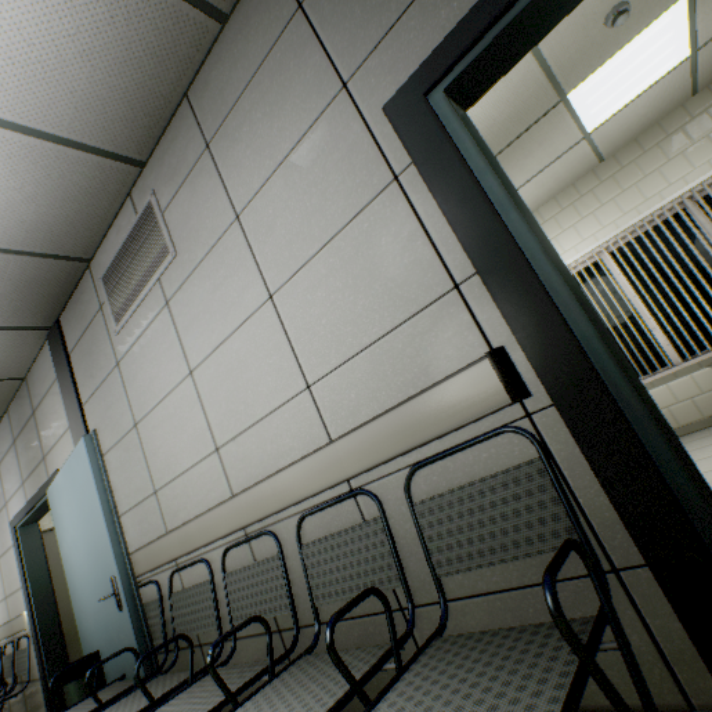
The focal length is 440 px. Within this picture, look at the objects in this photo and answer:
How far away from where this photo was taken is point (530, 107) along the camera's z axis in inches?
157

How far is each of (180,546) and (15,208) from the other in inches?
90.9

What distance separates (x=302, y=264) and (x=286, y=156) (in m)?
0.51

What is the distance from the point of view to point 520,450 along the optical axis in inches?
57.4

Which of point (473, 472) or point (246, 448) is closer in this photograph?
point (473, 472)

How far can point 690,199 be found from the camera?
210 inches

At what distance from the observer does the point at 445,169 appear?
1.54m

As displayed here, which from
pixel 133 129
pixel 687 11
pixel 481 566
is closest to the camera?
pixel 481 566

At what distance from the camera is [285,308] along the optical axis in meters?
2.07

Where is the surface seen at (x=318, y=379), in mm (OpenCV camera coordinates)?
(-171, 106, 1967)

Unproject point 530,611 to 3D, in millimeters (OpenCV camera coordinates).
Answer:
(560, 830, 1461)

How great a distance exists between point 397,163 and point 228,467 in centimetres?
174

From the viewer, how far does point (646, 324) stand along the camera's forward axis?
560 centimetres

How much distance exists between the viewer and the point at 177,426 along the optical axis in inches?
106

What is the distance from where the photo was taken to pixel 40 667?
4479 millimetres

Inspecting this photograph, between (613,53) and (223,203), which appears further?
(613,53)

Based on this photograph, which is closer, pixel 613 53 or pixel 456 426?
pixel 456 426

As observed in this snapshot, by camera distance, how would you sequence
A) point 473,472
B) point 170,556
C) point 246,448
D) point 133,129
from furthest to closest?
point 170,556 → point 133,129 → point 246,448 → point 473,472

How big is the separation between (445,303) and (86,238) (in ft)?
9.10

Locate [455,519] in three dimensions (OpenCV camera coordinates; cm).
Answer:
(33, 55, 151)

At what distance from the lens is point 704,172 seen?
16.8ft

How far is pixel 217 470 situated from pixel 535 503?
5.69 ft

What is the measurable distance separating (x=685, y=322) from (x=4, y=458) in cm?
818
